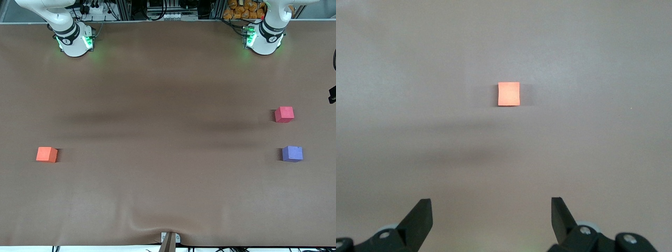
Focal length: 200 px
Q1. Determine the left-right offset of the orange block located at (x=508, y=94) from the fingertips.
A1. Right 1.0 in

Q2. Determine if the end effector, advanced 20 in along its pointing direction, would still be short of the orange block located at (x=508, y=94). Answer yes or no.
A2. No

